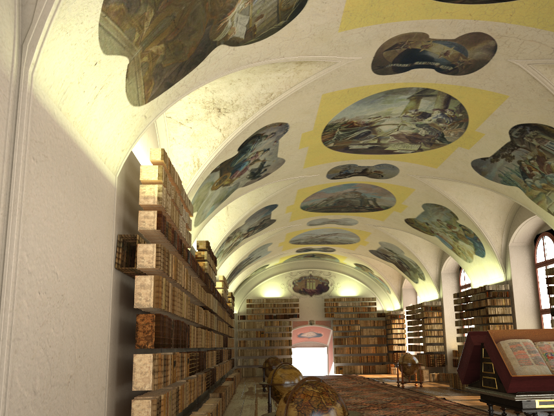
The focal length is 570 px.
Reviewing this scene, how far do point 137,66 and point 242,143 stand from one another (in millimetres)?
6031

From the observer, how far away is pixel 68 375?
5939 mm

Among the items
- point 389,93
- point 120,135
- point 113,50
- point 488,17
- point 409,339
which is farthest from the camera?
point 409,339

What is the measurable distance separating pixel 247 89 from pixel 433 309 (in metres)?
19.7

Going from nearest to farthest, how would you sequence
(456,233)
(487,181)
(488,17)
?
(488,17), (487,181), (456,233)

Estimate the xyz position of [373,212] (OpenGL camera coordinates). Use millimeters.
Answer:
(4148, -181, -24383)

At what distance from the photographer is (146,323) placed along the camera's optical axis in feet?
26.6

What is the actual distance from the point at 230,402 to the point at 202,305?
17.3 ft

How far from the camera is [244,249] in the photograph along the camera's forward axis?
90.2ft

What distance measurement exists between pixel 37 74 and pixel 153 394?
207 inches

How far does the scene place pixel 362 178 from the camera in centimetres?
1995

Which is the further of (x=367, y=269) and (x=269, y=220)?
(x=367, y=269)

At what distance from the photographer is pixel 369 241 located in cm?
2983

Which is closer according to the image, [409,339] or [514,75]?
[514,75]

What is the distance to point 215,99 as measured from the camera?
1161cm

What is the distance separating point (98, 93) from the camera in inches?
259

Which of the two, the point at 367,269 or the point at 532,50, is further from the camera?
the point at 367,269

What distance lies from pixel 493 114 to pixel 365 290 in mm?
25416

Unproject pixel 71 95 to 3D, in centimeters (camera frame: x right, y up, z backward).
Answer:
(-211, 115, -601)

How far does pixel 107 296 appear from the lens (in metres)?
7.53

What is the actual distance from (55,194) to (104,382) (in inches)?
115

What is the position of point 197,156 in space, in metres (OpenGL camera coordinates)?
(-1.73, 1.11, -12.49)

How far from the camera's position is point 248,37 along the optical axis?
29.3 feet
